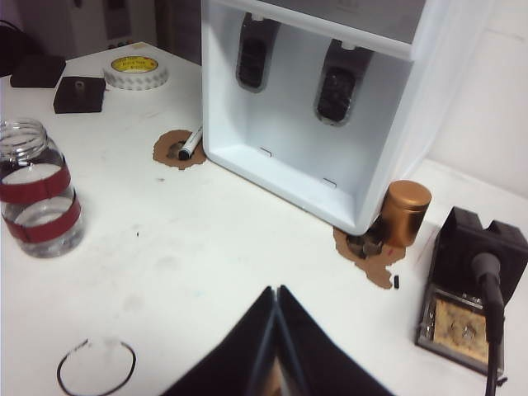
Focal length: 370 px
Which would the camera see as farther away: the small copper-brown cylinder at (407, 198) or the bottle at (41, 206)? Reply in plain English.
Depth comparison of the small copper-brown cylinder at (407, 198) and the bottle at (41, 206): the farther is the small copper-brown cylinder.
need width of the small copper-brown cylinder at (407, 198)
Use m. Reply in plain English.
Measured across, the small copper-brown cylinder at (407, 198) comes to 0.045 m.
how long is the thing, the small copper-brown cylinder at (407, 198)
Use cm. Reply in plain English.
In the real world, the longest dimension of the small copper-brown cylinder at (407, 198) is about 7.7 cm.
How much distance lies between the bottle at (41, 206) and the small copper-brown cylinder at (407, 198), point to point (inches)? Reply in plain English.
From the bottle at (41, 206) to the small copper-brown cylinder at (407, 198) it is 14.1 in.
